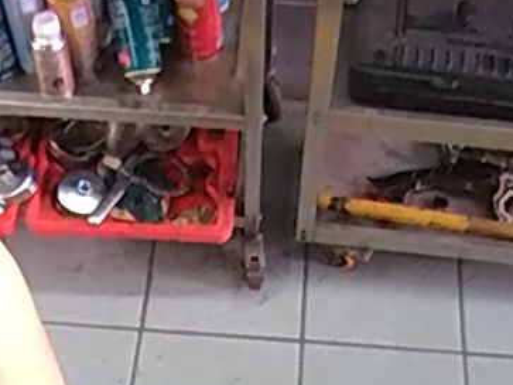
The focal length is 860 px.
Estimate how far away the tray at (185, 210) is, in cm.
155.0
